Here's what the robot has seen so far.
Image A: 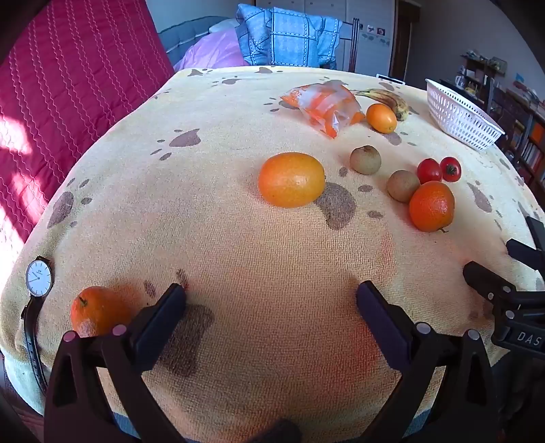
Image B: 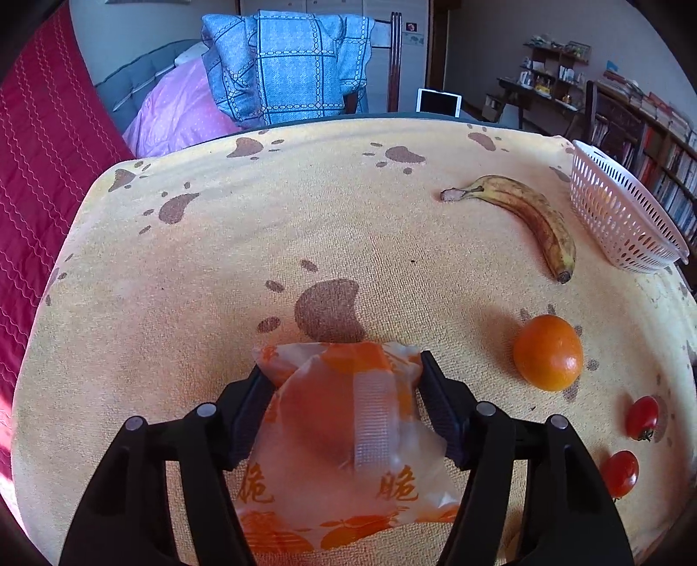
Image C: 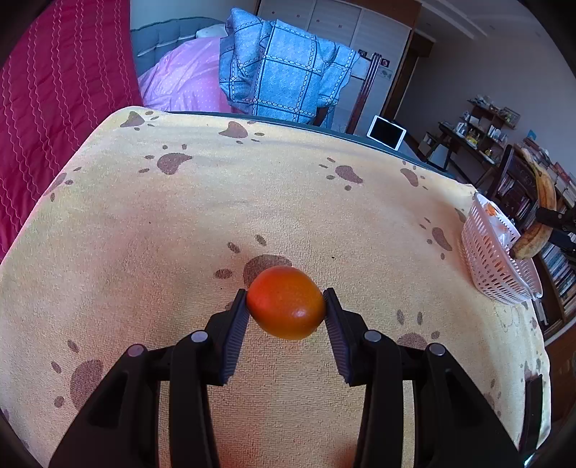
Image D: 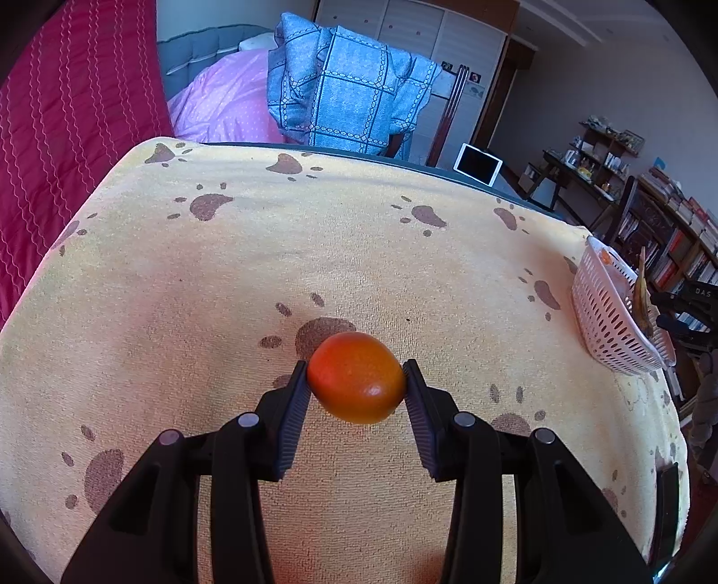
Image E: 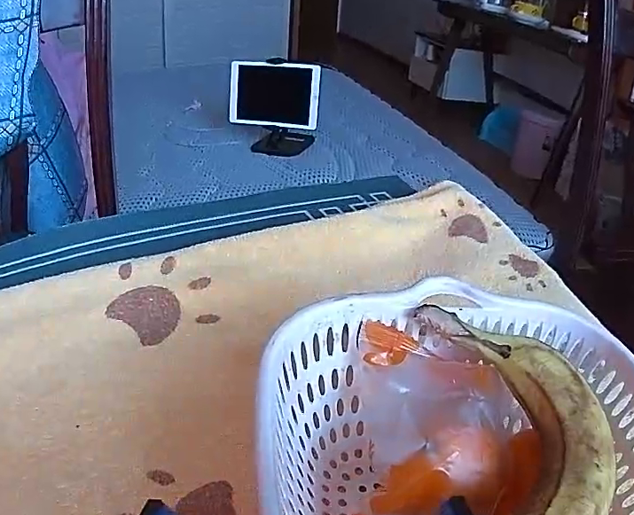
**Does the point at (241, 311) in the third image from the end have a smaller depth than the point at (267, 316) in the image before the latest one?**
Yes

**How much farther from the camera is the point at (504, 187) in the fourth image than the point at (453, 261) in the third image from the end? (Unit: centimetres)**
141.2 centimetres

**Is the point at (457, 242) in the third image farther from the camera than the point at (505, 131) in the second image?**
No

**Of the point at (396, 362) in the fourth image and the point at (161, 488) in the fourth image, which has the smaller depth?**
The point at (161, 488) in the fourth image

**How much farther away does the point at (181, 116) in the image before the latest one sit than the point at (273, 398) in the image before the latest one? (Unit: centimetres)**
69.1 centimetres

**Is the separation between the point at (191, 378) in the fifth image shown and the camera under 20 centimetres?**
No

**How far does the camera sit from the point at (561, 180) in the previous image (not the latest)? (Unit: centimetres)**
236.1 centimetres

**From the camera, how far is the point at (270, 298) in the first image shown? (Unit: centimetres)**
11.0 centimetres

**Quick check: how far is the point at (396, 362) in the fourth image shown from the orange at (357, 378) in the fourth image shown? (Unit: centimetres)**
1.8 centimetres

